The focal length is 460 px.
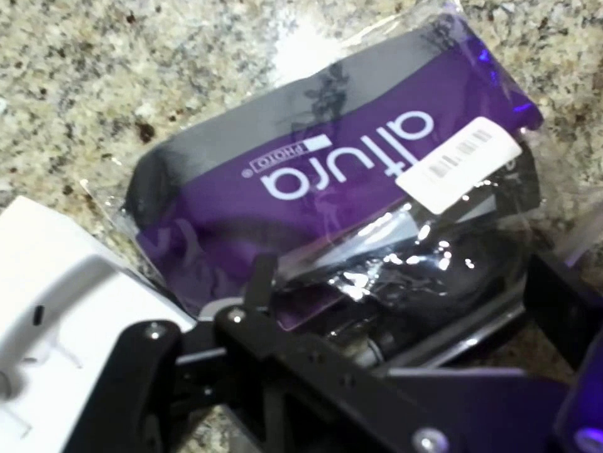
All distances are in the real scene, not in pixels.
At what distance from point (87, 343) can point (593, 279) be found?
0.825 feet

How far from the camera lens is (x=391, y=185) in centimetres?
19.3

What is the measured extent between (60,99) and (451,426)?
254 mm

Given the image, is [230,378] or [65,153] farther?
[65,153]

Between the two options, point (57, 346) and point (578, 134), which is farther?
point (578, 134)

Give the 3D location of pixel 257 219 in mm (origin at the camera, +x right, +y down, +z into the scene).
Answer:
(-18, -3, 192)

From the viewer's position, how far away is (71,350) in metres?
0.18

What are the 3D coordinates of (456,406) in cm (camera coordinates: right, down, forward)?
(2.9, 3.4, 8.6)

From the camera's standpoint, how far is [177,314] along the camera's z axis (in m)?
0.19

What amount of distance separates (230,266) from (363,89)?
0.11 meters

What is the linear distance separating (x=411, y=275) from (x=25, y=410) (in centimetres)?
15.6

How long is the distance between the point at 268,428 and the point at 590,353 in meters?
0.07

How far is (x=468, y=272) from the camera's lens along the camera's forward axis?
18.7 cm

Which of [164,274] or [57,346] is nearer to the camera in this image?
[57,346]

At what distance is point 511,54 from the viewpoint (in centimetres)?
27.0

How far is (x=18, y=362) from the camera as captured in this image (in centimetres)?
17.9

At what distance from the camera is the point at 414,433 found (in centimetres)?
7.0

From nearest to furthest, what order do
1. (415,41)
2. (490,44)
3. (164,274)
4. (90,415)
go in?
1. (90,415)
2. (164,274)
3. (415,41)
4. (490,44)

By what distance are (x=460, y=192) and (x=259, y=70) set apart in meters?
0.14

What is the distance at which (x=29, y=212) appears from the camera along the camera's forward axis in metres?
0.19

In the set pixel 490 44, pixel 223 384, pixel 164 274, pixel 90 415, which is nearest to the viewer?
pixel 90 415

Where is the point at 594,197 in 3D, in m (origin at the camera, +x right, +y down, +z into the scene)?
(0.166, -0.017, 0.255)

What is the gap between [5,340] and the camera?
18.0cm
